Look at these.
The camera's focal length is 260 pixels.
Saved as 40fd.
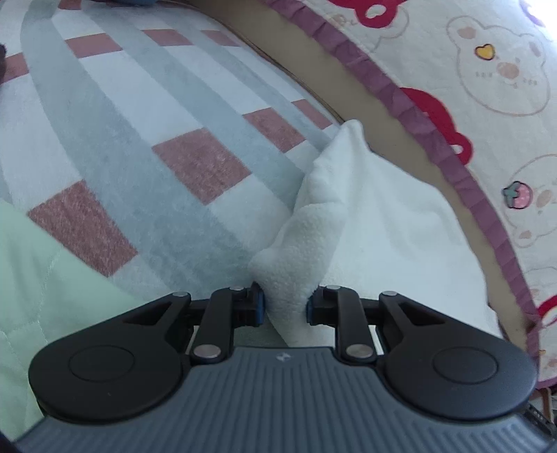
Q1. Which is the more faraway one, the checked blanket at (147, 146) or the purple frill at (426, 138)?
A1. The purple frill.

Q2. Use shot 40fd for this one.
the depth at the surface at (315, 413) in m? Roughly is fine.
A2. 0.04 m.

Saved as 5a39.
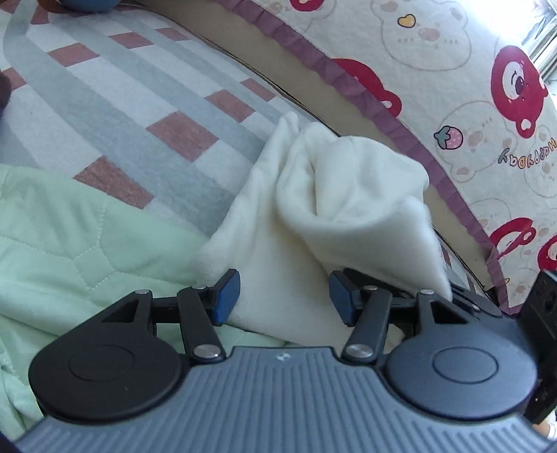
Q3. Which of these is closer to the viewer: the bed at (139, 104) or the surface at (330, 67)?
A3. The bed at (139, 104).

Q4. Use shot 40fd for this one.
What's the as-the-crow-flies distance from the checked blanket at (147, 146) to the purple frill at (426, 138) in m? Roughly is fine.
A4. 0.46 m.

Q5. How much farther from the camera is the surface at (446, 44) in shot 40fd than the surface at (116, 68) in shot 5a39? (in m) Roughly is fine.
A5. 0.05 m.

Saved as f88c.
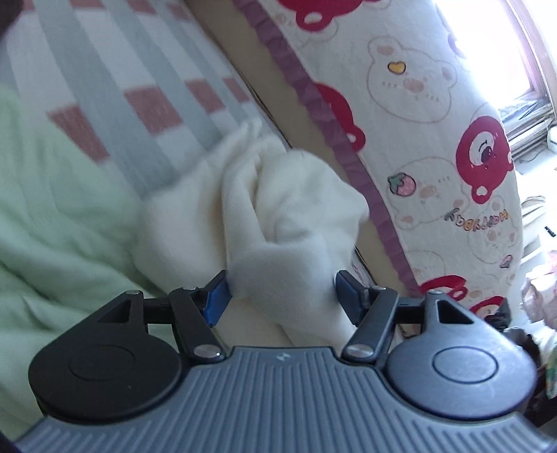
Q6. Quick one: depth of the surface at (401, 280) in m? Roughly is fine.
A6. 0.76 m.

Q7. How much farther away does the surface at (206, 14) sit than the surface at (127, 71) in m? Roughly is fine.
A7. 0.23 m.

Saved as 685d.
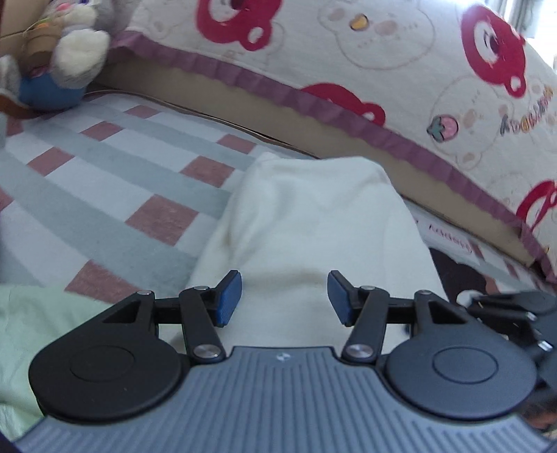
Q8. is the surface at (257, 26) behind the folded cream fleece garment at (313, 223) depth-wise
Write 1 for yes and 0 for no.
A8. 1

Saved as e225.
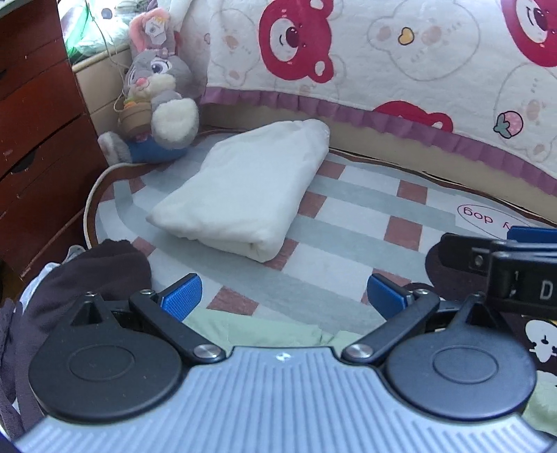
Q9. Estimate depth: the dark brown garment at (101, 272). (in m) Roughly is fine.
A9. 0.35 m.

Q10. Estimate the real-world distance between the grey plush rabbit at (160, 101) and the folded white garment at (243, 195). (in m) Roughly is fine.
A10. 0.35 m.

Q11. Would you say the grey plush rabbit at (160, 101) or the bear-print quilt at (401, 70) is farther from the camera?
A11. The grey plush rabbit.

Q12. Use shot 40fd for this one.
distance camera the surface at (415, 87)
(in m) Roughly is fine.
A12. 0.39 m.

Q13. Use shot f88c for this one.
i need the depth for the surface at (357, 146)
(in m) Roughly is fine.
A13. 0.59 m.

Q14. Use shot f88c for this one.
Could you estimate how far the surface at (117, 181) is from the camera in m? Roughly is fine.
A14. 0.19 m.

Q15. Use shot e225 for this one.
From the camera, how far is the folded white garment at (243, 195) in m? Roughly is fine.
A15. 0.45 m.

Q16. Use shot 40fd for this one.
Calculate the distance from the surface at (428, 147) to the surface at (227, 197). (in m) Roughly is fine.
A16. 0.40 m.

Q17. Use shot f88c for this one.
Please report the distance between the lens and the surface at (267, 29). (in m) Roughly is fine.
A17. 0.48 m.

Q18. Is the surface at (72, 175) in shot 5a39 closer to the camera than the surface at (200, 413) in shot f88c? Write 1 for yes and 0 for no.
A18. 0

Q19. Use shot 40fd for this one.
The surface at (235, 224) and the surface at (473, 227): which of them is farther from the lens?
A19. The surface at (473, 227).

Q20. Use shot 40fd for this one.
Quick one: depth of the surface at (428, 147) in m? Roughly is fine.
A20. 0.43 m.

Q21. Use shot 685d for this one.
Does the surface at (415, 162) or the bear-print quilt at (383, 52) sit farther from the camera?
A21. The surface at (415, 162).

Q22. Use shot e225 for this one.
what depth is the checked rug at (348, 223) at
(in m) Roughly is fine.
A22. 0.48 m.

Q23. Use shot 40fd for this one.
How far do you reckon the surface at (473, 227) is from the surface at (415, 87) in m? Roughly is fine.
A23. 0.31 m.

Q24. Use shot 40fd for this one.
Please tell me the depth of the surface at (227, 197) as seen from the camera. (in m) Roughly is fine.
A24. 0.21 m.

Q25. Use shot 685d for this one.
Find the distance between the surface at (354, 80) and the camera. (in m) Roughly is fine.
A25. 0.47 m.

